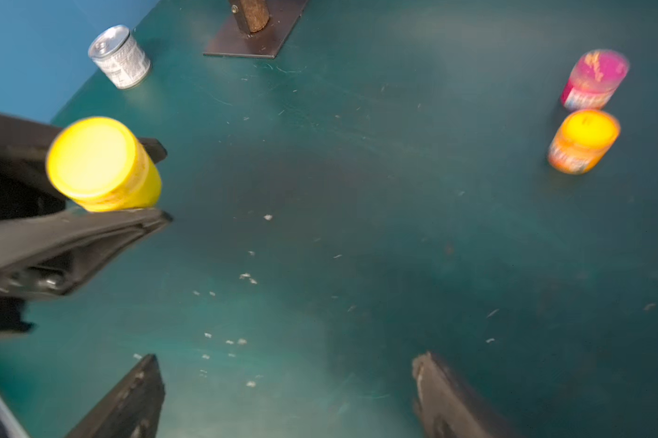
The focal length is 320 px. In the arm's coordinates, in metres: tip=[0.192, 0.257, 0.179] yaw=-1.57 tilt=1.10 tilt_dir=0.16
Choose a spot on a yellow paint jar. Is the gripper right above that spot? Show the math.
Yellow paint jar: at (99, 164)
Going straight down, the gripper lands at: (355, 411)
Error right in the picture ≈ -0.062 m
Error up in the picture ≈ 0.065 m
Picture right, in the arm's axes = (cos(yaw), sin(yaw)) = (cos(-1.57), sin(-1.57)) = (0.001, -1.000)
Picture up, in the arm's axes = (-sin(yaw), cos(yaw)) = (1.000, 0.001)
Move = error right × picture right + error up × picture up = -0.062 × (0.001, -1.000) + 0.065 × (1.000, 0.001) = (0.065, 0.062) m
Target = tip + move = (0.192, 0.257) + (0.065, 0.062) = (0.257, 0.319) m
Distance to move = √(0.065² + 0.062²) = 0.090 m
Lined up (within 0.02 m)? 0.090 ≥ 0.02, so no
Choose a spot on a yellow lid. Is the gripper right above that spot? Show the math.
Yellow lid: at (589, 127)
Going straight down, the gripper lands at: (355, 411)
Error right in the picture ≈ 0.211 m
Error up in the picture ≈ 0.175 m
Picture right, in the arm's axes = (cos(yaw), sin(yaw)) = (cos(-1.57), sin(-1.57)) = (0.001, -1.000)
Picture up, in the arm's axes = (-sin(yaw), cos(yaw)) = (1.000, 0.001)
Move = error right × picture right + error up × picture up = 0.211 × (0.001, -1.000) + 0.175 × (1.000, 0.001) = (0.175, -0.211) m
Target = tip + move = (0.192, 0.257) + (0.175, -0.211) = (0.367, 0.046) m
Distance to move = √(0.175² + (-0.211)²) = 0.274 m
Lined up (within 0.02 m)? 0.274 ≥ 0.02, so no
